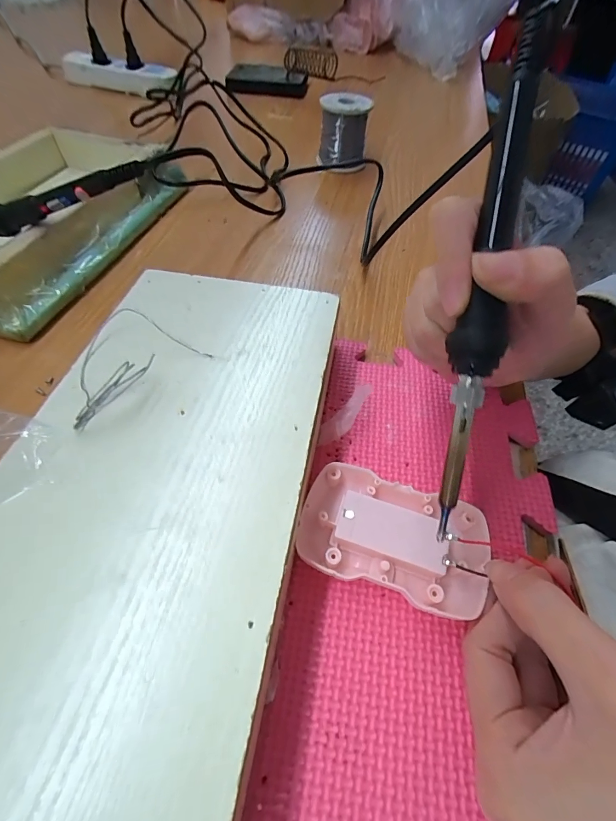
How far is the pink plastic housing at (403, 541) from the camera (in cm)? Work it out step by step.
Opposite edges: (299, 519), (488, 582)
Physical size ≈ 9.9 cm
Size in the image = √((488 - 299)² + (582 - 519)²) = 199 px
Focal length ≈ 360 px
Depth = focal length × physical size / size in the image = 360 × 9.9 / 199 = 17.9 cm
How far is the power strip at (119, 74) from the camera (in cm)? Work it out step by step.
Opposite edges: (61, 65), (173, 82)
Physical size ≈ 17.6 cm
Size in the image = √((173 - 61)² + (82 - 65)²) = 113 px
Depth = focal length × physical size / size in the image = 360 × 17.6 / 113 = 56.1 cm
